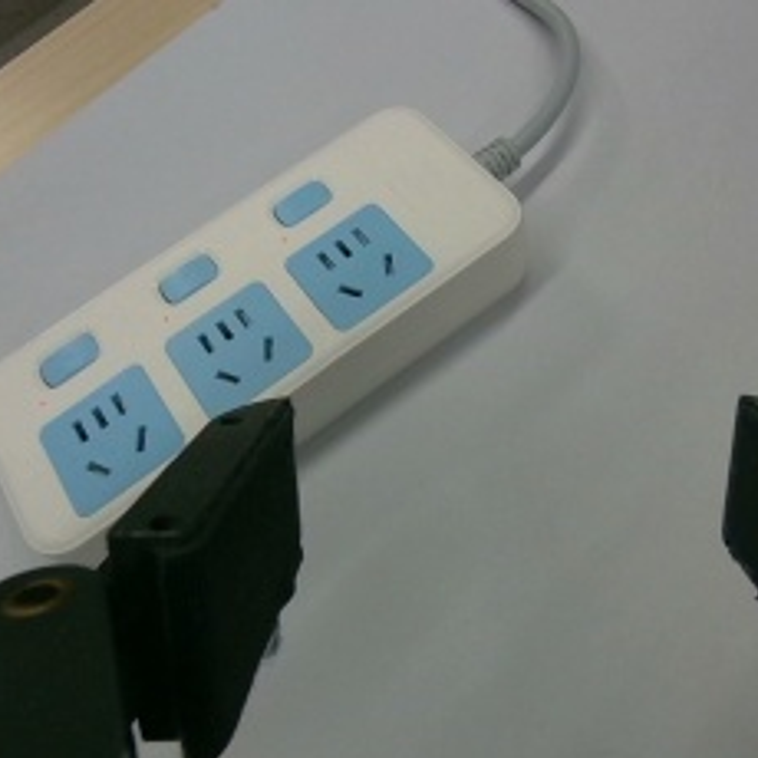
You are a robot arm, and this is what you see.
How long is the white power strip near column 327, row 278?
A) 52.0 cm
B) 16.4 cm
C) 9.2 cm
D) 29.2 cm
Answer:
B
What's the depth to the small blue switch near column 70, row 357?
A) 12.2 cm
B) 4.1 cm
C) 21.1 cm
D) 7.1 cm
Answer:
C
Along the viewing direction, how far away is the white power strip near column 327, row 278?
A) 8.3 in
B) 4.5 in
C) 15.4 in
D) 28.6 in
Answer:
A
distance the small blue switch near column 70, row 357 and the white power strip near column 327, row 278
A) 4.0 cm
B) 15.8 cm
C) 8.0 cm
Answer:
C
